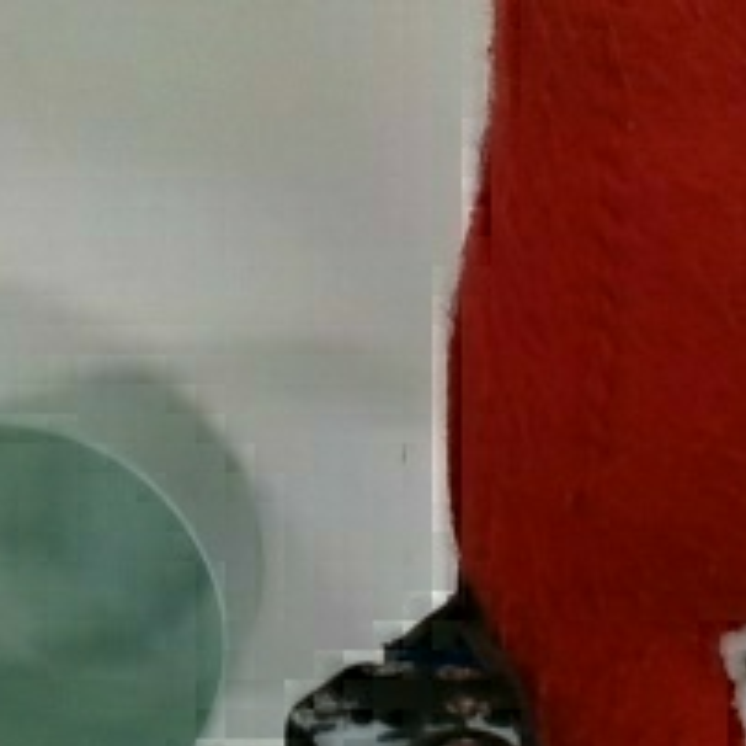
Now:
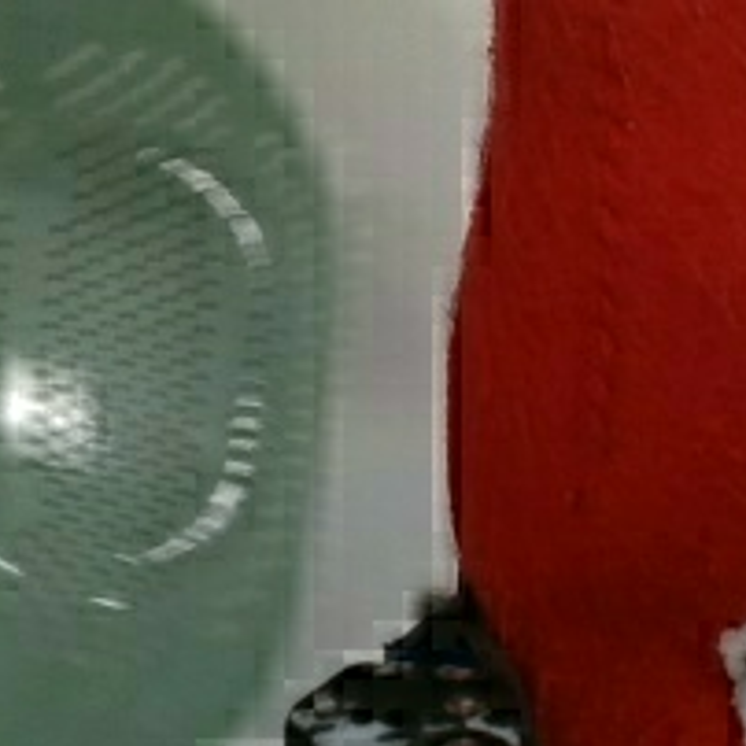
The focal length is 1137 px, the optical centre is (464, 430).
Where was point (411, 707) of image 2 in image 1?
on the gripper
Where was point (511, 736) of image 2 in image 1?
on the gripper
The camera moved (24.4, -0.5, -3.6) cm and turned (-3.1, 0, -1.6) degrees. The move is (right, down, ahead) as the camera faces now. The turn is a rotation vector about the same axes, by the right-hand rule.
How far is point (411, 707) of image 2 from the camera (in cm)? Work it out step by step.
In image 1: it moves with the camera, so can't triangulate
Depth by eye ≈ 12.0 cm
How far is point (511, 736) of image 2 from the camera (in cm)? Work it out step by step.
In image 1: it moves with the camera, so can't triangulate
Depth by eye ≈ 11.4 cm
